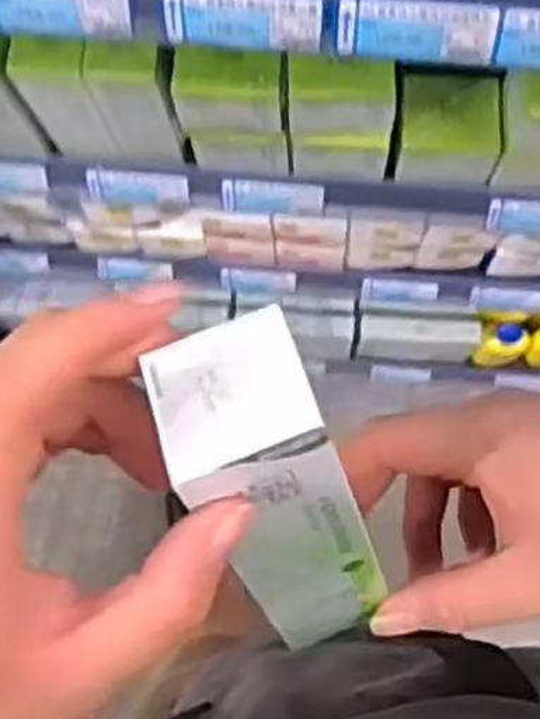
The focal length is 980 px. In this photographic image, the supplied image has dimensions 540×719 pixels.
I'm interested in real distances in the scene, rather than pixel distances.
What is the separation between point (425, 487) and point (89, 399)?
17.1 centimetres

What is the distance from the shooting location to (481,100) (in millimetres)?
690

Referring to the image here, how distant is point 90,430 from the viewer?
293 mm

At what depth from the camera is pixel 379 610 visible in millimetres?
363

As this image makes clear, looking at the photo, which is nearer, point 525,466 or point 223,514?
point 223,514

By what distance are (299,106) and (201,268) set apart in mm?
434

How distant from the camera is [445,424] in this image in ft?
1.194

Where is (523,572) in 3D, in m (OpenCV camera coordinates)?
(0.086, 0.071, 0.342)

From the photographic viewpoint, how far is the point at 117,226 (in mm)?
986

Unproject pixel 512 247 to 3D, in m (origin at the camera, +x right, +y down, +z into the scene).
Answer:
(0.244, -0.112, 0.971)

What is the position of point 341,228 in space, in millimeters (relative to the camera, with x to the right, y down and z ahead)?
(69, -126, 932)

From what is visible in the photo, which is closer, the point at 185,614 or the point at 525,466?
the point at 185,614

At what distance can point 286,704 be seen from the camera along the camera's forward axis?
0.451 meters

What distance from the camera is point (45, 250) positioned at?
3.557 ft

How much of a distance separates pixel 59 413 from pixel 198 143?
0.471 metres

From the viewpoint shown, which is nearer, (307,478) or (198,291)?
(307,478)

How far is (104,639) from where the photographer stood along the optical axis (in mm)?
259

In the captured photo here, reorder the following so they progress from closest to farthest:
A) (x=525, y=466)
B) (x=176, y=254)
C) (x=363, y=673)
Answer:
(x=525, y=466)
(x=363, y=673)
(x=176, y=254)

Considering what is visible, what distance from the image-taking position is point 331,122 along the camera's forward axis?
0.664 m

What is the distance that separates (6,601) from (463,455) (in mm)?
176

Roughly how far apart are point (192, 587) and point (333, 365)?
3.635ft

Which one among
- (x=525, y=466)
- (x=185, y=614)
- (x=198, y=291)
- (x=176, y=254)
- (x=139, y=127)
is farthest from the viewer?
(x=198, y=291)

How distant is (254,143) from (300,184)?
2.68 inches
